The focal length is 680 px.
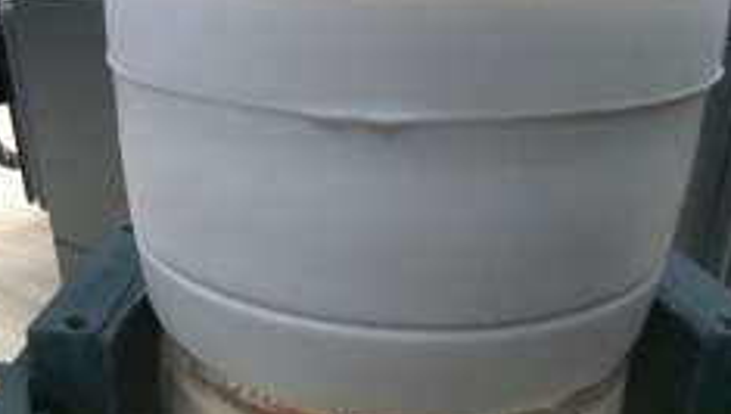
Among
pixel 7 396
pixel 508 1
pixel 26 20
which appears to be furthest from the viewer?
pixel 26 20

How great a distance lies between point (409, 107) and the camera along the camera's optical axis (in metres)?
0.039

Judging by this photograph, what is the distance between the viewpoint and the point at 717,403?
0.229 ft

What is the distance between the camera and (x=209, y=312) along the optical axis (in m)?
0.050

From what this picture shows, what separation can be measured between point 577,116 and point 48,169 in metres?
0.231

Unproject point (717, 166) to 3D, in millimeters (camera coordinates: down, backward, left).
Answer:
(-8, -134, -67)

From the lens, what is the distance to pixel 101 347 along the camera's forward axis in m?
0.065

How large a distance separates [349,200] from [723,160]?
0.115m

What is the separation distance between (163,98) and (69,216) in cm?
21.4

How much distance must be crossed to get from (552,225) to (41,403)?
5.3 centimetres

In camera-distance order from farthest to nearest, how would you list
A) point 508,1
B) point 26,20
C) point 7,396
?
point 26,20, point 7,396, point 508,1

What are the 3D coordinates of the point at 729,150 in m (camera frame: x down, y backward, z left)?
(-0.011, -0.133, -0.068)

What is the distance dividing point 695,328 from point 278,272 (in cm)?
4.7

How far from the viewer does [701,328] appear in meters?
0.070

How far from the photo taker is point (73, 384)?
0.216 feet

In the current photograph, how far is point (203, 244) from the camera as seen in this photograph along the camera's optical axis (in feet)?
0.156

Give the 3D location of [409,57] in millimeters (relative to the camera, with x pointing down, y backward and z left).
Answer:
(-8, -38, -2)

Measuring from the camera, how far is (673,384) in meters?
0.073

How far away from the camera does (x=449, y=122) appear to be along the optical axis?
39 mm

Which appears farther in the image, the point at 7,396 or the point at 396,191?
the point at 7,396

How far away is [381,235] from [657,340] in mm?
47

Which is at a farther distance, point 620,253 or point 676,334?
point 676,334

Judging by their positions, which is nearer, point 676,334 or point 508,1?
point 508,1
